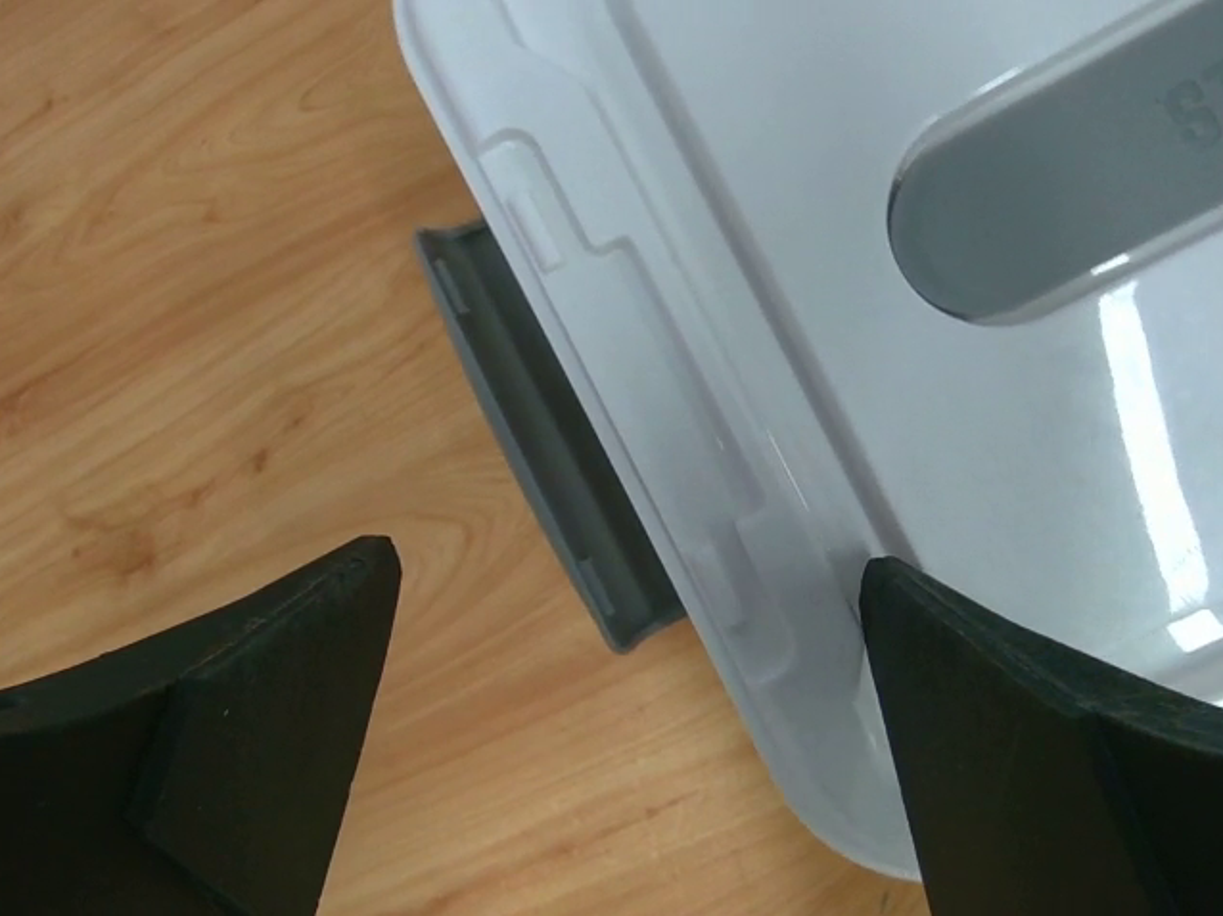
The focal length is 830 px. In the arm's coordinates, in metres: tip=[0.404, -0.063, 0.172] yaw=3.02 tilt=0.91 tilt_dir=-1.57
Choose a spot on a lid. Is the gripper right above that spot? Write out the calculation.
Lid: pixel (990, 225)
Going straight down, the gripper lands at: (644, 557)
Offset right in the picture ≈ 0.061 m
Offset up in the picture ≈ 0.060 m
Picture right, in the arm's axes = (cos(yaw), sin(yaw)) = (cos(3.02), sin(3.02)) = (-0.993, 0.121)
Picture up, in the arm's axes = (-sin(yaw), cos(yaw)) = (-0.121, -0.993)
Move = offset right × picture right + offset up × picture up = 0.061 × (-0.993, 0.121) + 0.060 × (-0.121, -0.993) = (-0.068, -0.052) m
Goal = tip + move = (0.404, -0.063) + (-0.068, -0.052) = (0.336, -0.115) m
Distance to move = √((-0.068)² + (-0.052)²) = 0.086 m
Lined up (within 0.02 m)? 0.086 ≥ 0.02, so no
